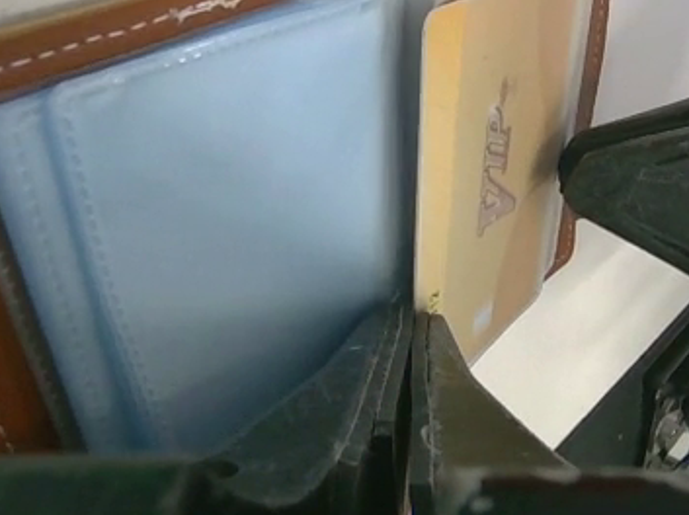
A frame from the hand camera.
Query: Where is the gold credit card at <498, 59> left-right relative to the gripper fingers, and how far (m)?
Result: right: 0.017
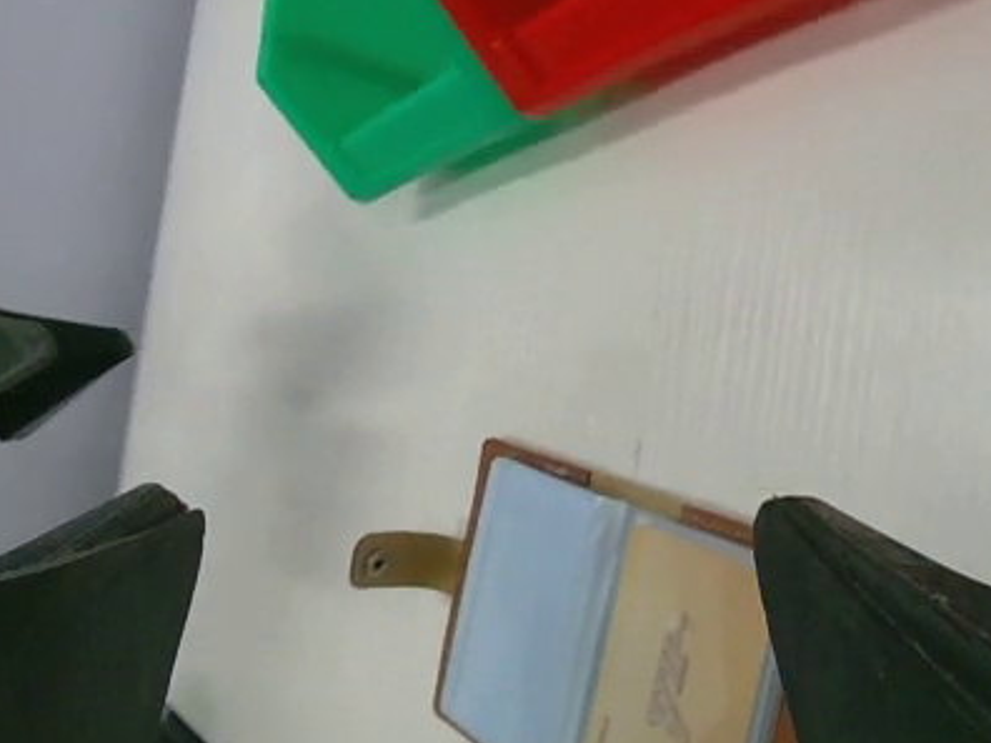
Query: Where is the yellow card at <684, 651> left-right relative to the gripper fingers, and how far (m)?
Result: right: 0.051
